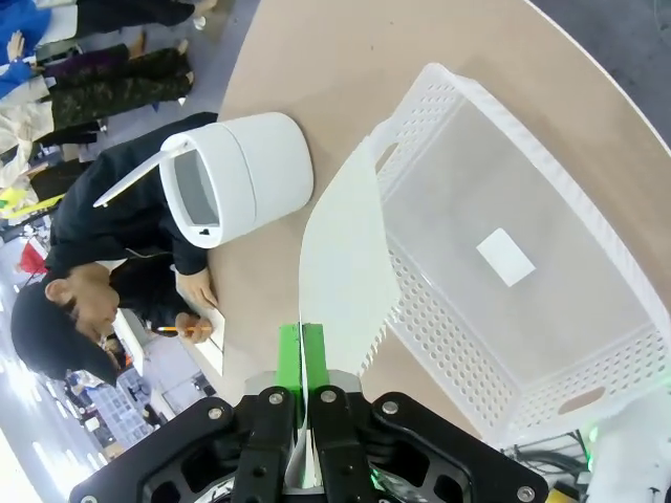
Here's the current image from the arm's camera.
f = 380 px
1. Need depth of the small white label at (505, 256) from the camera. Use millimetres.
328 millimetres
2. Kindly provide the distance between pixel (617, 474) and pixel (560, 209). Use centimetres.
31.9 centimetres
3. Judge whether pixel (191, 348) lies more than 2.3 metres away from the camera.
no
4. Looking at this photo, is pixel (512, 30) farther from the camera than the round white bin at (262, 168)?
no
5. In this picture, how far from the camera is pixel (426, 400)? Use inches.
19.0 inches
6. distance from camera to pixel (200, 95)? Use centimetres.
205.8 centimetres
